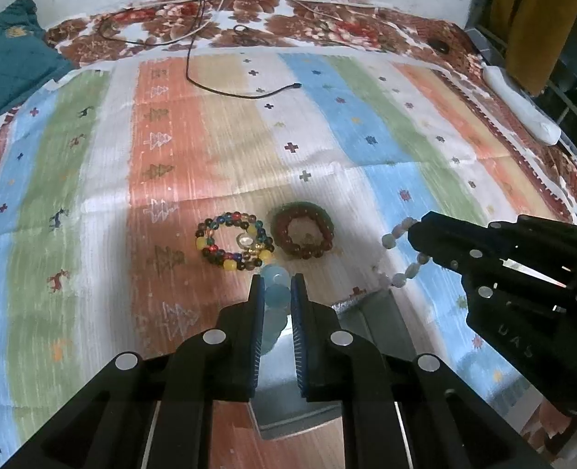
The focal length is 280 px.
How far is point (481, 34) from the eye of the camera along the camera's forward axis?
819 millimetres

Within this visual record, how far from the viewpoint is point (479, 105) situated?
672 mm

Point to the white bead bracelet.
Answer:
(399,255)

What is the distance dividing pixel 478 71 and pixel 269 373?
1208 mm

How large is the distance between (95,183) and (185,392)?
13.93 inches

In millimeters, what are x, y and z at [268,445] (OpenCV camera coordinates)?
(-15, 190, 204)

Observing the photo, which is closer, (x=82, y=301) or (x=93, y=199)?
(x=82, y=301)

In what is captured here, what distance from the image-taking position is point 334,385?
0.07 m

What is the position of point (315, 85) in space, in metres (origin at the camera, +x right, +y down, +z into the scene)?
(0.055, -0.294, 0.508)

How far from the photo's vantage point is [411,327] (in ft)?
0.93

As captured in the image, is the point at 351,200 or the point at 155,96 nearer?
the point at 351,200

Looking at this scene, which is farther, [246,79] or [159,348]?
[246,79]

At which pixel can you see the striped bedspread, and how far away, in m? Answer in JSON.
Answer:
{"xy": [364, 132], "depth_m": 0.448}

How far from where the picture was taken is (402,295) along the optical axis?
30.4cm

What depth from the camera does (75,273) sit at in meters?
0.25

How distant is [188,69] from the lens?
1.553 feet

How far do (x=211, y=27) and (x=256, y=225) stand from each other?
2.040 feet

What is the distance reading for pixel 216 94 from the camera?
44.0cm

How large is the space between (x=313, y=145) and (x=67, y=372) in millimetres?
429

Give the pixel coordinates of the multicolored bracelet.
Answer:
[233, 241]

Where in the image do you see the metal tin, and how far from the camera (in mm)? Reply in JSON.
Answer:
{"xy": [369, 317], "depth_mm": 263}
